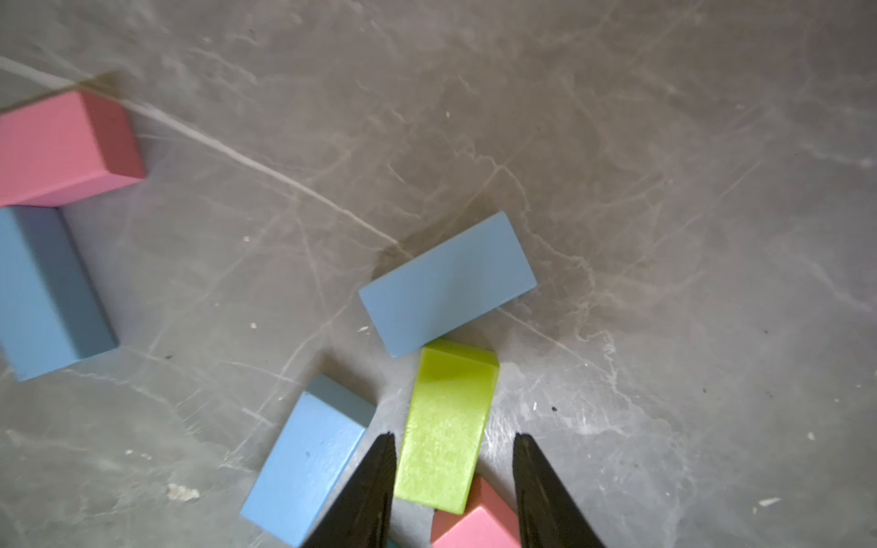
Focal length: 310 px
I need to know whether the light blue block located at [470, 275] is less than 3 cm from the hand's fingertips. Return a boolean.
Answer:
False
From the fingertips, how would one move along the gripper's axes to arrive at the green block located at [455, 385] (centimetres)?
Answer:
right 0.2, then up 0.5, then forward 2.1
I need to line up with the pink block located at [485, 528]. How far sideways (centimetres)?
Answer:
right 1.5
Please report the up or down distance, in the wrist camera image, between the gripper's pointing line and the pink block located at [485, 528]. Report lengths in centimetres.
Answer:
down 5.3
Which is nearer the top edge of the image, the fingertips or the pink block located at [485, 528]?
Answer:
The fingertips
